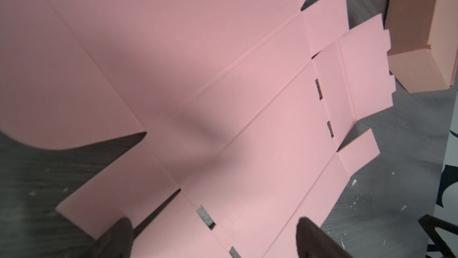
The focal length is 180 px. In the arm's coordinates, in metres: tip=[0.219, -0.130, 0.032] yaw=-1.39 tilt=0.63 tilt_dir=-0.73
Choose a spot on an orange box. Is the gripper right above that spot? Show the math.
Orange box: at (424, 19)
Spot straight below the gripper: (190, 207)
Offset right in the image ≈ 0.250 m
Offset up in the image ≈ 0.144 m
Image right, in the arm's axes = (cos(yaw), sin(yaw)) = (cos(-1.39), sin(-1.39)) = (0.180, -0.984)
Image up, in the arm's axes = (-sin(yaw), cos(yaw)) = (0.984, 0.180)
Move = offset right · image right + offset up · image up = 0.250 · (0.180, -0.984) + 0.144 · (0.984, 0.180) = (0.187, -0.220) m
Target = tip + move = (0.219, -0.130) + (0.187, -0.220) = (0.406, -0.350) m
Length of the move = √(0.187² + (-0.220)²) = 0.289 m
Lined up (within 0.02 m)? 0.289 ≥ 0.02, so no
